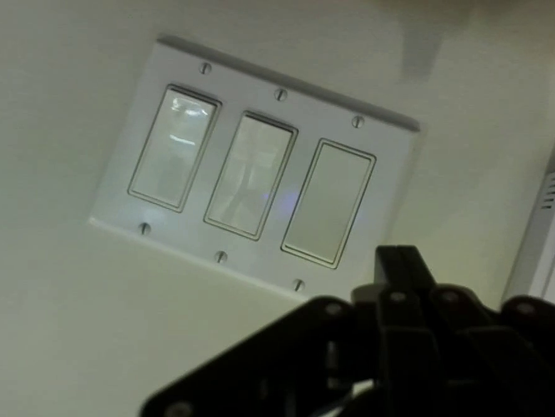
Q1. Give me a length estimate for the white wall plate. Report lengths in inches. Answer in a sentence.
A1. I'd guess 6.5 inches.

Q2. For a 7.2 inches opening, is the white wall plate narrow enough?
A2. Yes

